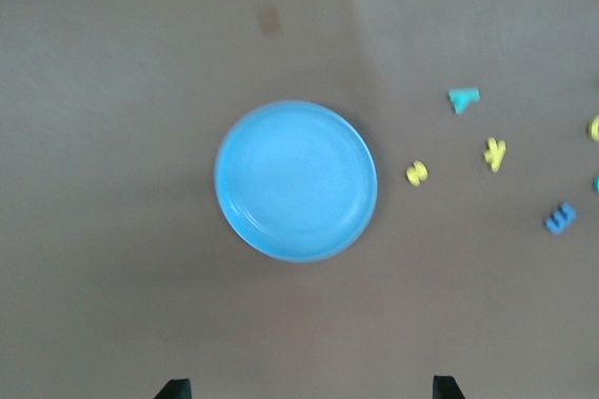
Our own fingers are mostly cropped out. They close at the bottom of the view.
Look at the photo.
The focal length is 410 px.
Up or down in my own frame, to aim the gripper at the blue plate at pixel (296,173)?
up
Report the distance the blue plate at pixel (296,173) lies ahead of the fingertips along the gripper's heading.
36.1 cm
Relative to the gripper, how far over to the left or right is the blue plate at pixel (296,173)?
4.6 cm to the left
